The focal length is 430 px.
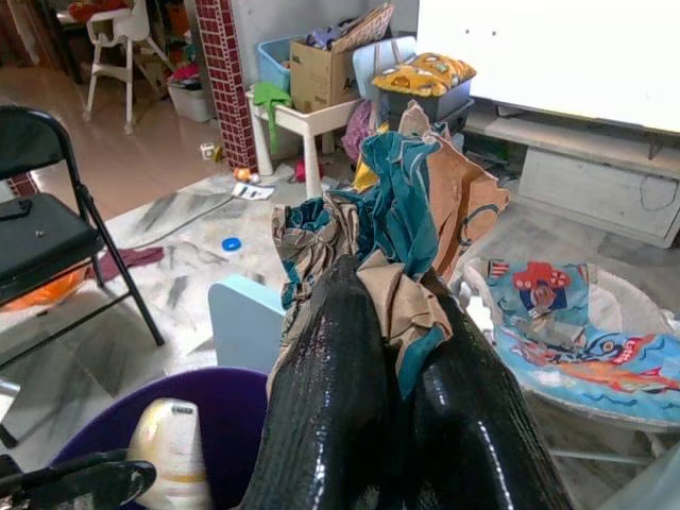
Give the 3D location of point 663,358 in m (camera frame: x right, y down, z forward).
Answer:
(0.592, 0.194, 0.775)

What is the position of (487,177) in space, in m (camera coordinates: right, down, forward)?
(0.035, -0.017, 0.100)

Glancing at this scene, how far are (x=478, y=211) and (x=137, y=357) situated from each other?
1287mm

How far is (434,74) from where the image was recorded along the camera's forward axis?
1485mm

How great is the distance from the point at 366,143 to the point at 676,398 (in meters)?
0.781

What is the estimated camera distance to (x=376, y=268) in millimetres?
77

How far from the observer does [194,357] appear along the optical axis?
1191 mm

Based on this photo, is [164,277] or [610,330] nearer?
[610,330]

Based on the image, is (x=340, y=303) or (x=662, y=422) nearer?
(x=340, y=303)

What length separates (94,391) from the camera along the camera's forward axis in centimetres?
112.7

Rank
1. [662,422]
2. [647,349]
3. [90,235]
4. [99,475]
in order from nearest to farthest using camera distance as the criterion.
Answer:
[99,475]
[662,422]
[647,349]
[90,235]

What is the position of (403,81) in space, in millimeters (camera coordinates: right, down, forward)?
(235, -583, 1489)

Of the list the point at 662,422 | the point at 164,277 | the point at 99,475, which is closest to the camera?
the point at 99,475

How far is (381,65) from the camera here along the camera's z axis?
62.22 inches

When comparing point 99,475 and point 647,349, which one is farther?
point 647,349

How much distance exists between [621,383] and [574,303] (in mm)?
373

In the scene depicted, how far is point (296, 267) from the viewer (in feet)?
0.430

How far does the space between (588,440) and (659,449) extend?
125mm

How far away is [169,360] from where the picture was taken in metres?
1.191

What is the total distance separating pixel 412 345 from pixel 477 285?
3.192 ft

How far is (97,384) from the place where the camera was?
1145 millimetres

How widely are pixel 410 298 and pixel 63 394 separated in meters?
1.327

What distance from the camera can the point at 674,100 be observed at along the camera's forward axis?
53.83 inches
